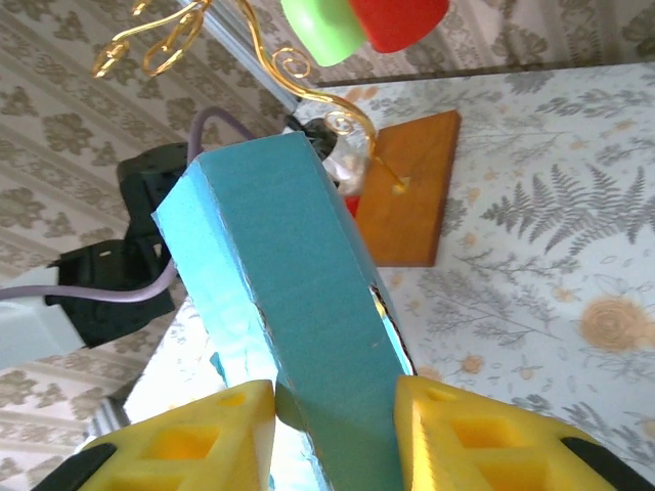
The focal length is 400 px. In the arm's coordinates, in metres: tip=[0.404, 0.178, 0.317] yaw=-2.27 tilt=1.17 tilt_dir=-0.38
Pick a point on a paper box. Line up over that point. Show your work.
Paper box: at (297, 286)
Where the gripper would land: (335, 397)
Offset right in the picture ≈ 0.004 m
Offset up in the picture ≈ 0.020 m
Picture right, in the arm's axes = (cos(yaw), sin(yaw)) = (cos(-2.27), sin(-2.27)) = (-0.644, -0.765)
Picture up, in the arm's axes = (-sin(yaw), cos(yaw)) = (0.765, -0.644)
Move = offset right · picture right + offset up · picture up = 0.004 · (-0.644, -0.765) + 0.020 · (0.765, -0.644) = (0.013, -0.016) m
New position = tip + move = (0.404, 0.178) + (0.013, -0.016) = (0.417, 0.162) m
Distance to move = √(0.013² + (-0.016)²) = 0.021 m
Lined up to begin with (within 0.02 m)? 0.021 ≥ 0.02, so no
